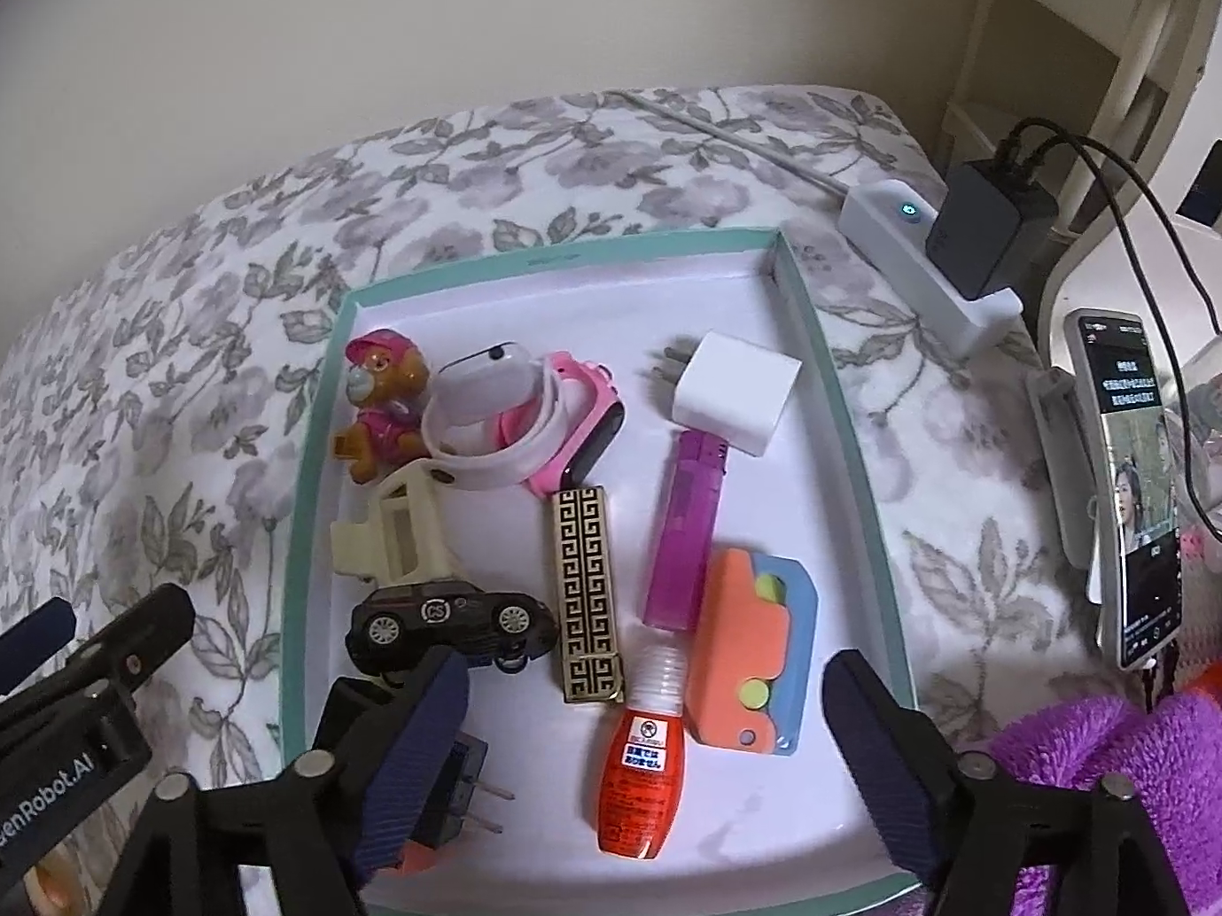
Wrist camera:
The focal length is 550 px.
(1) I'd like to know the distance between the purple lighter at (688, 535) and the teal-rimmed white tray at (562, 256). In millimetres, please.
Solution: 154 millimetres
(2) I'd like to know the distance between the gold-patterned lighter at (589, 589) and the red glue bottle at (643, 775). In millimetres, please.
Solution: 68 millimetres
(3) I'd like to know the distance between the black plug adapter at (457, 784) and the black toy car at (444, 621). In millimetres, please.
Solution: 53 millimetres
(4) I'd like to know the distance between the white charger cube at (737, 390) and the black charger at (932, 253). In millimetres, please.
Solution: 141 millimetres
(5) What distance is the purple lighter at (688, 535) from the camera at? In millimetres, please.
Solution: 205 millimetres
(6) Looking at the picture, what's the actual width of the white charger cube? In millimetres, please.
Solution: 43 millimetres
